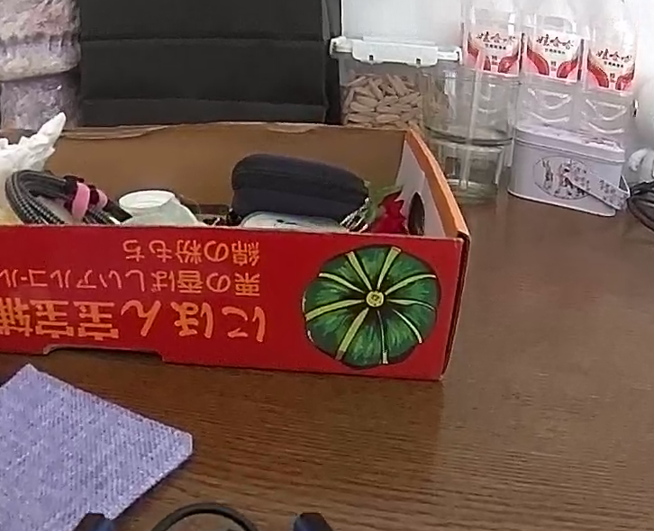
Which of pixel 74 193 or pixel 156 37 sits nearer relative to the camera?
pixel 74 193

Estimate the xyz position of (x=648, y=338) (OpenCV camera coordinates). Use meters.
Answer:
(0.193, 0.036, 0.365)

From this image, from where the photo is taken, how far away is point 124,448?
238mm

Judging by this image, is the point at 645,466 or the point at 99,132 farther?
the point at 99,132

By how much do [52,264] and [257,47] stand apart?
39.3 centimetres

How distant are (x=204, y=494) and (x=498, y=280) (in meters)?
0.260

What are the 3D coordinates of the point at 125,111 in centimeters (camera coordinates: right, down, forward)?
(-20.0, -16.3, 65.4)

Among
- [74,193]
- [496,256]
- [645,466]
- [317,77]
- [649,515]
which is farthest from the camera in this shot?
[317,77]

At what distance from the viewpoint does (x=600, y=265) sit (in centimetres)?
46.4

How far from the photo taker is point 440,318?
291 mm

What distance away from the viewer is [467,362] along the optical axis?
0.326 meters

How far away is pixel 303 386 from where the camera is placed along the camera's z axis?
29.6 centimetres

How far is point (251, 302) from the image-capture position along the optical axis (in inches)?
11.41

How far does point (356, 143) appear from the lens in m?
0.488

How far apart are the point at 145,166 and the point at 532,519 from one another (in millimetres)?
384

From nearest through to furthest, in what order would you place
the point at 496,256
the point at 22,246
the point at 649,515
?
the point at 649,515 < the point at 22,246 < the point at 496,256

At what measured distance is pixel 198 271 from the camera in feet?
0.928

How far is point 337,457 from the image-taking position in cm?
25.2

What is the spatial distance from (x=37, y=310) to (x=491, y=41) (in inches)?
19.99

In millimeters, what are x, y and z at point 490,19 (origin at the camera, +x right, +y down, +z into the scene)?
(168, -246, 624)

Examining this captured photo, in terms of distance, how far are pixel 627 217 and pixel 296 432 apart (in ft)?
1.481

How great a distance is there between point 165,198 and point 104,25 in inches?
10.38
